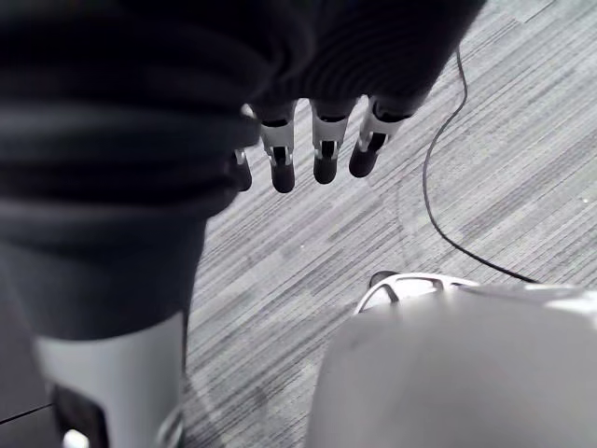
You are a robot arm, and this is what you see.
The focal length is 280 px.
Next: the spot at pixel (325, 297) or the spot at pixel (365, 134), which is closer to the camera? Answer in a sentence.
That would be the spot at pixel (365, 134).
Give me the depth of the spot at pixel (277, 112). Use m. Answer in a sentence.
It's about 0.114 metres away.
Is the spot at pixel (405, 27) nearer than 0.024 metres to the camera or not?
Nope.
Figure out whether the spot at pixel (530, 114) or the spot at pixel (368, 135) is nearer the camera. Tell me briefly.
Going with the spot at pixel (368, 135).
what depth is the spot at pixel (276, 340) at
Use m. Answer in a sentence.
The camera is 0.659 metres from the spot at pixel (276, 340).
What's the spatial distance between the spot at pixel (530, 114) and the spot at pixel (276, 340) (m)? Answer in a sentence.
It comes to 0.767 metres.
